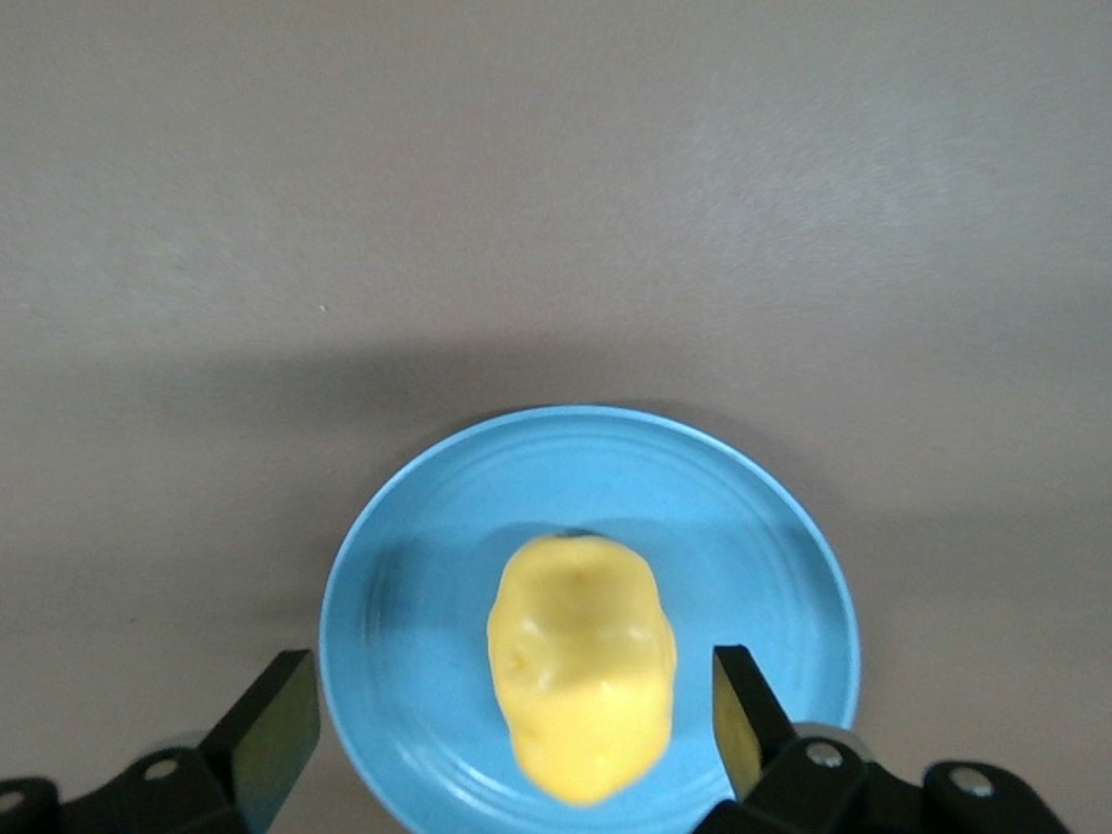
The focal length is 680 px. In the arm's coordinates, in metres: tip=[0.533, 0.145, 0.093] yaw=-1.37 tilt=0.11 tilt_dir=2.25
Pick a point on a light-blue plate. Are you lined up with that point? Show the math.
Light-blue plate: at (747, 572)
Going straight down, the gripper lands at: (535, 595)
Gap right in the image ≈ 0.071 m
Gap up in the image ≈ -0.008 m (as if seen from straight overhead; perspective puts the point's pixel above the landing spot)
Image right, in the arm's axes = (cos(yaw), sin(yaw)) = (cos(-1.37), sin(-1.37)) = (0.199, -0.980)
Image up, in the arm's axes = (-sin(yaw), cos(yaw)) = (0.980, 0.199)
Move = gap right × image right + gap up × image up = 0.071 × (0.199, -0.980) + (-0.008) × (0.980, 0.199) = (0.006, -0.071) m
New position = tip + move = (0.533, 0.145) + (0.006, -0.071) = (0.539, 0.074) m
Distance to move = √(0.006² + (-0.071)²) = 0.071 m
Lined up (within 0.02 m)? 0.071 ≥ 0.02, so no
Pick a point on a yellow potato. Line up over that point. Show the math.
Yellow potato: at (581, 643)
Going straight down, the gripper lands at: (535, 595)
Gap right in the image ≈ 0.014 m
Gap up in the image ≈ -0.013 m
Image right, in the arm's axes = (cos(yaw), sin(yaw)) = (cos(-1.37), sin(-1.37)) = (0.199, -0.980)
Image up, in the arm's axes = (-sin(yaw), cos(yaw)) = (0.980, 0.199)
Move = gap right × image right + gap up × image up = 0.014 × (0.199, -0.980) + (-0.013) × (0.980, 0.199) = (-0.010, -0.016) m
New position = tip + move = (0.533, 0.145) + (-0.010, -0.016) = (0.523, 0.129) m
Distance to move = √((-0.010)² + (-0.016)²) = 0.019 m
Lined up before moving (within 0.02 m)? 0.019 < 0.02, so yes
